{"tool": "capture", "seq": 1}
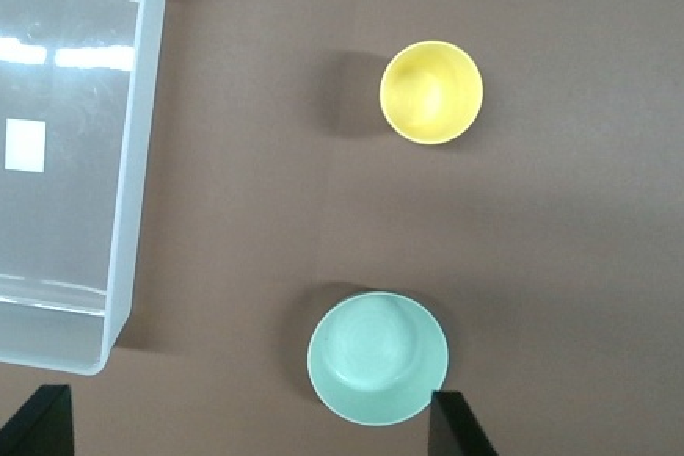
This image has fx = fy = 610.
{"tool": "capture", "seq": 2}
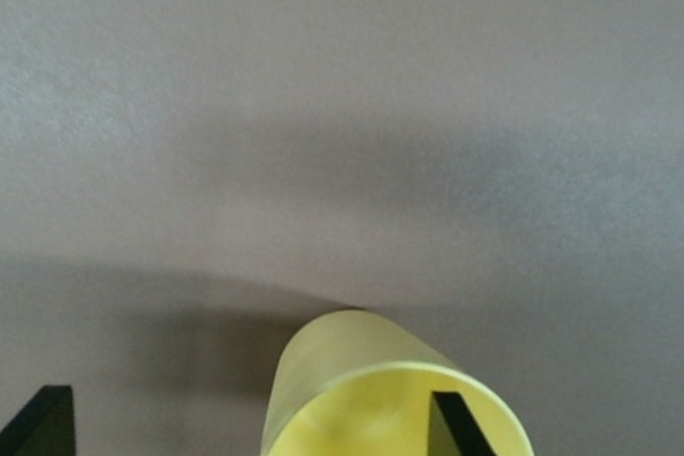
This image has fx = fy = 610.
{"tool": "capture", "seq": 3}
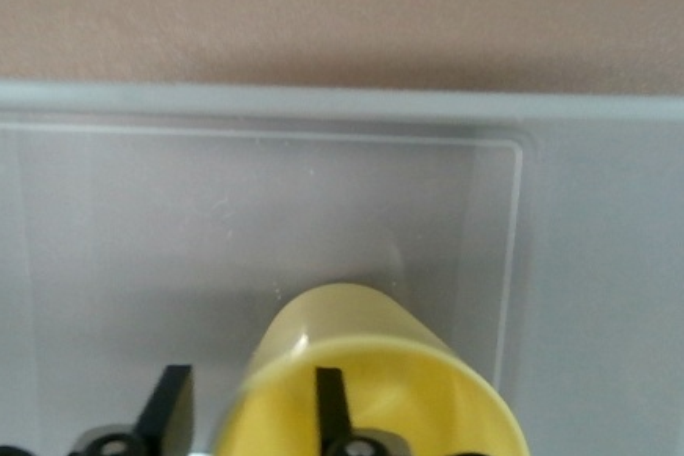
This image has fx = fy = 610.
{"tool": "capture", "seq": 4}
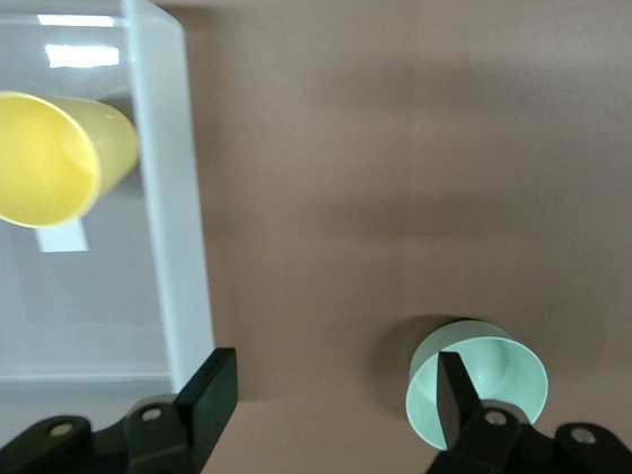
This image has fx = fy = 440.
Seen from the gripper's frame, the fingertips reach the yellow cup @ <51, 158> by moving 8 inches to the left, 4 inches up and 6 inches forward.
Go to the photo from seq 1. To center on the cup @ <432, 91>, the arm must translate right.
